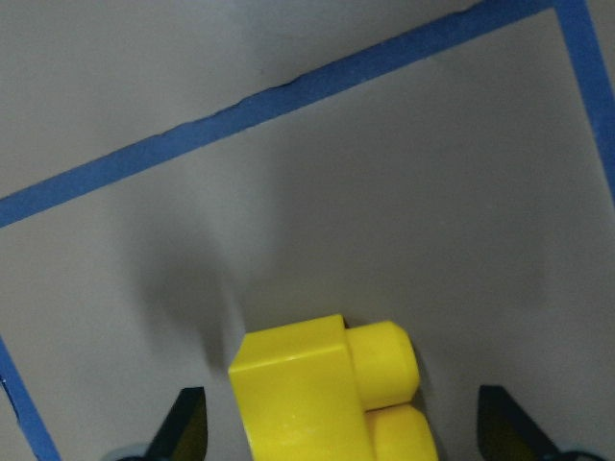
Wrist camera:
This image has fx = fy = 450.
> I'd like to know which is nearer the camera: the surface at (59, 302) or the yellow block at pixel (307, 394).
The yellow block at pixel (307, 394)
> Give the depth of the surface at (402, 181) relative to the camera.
~0.155 metres
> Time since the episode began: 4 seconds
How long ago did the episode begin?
4 seconds
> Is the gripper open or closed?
The gripper is open, with its two dark fingertips apart.
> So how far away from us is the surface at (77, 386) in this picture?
~0.173 metres
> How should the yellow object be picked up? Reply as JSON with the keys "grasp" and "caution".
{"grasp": "close the fingers on opposite sides of its body", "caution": "line up with its sides first so it doesn't twist or slip"}
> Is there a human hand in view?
No, there isn't.
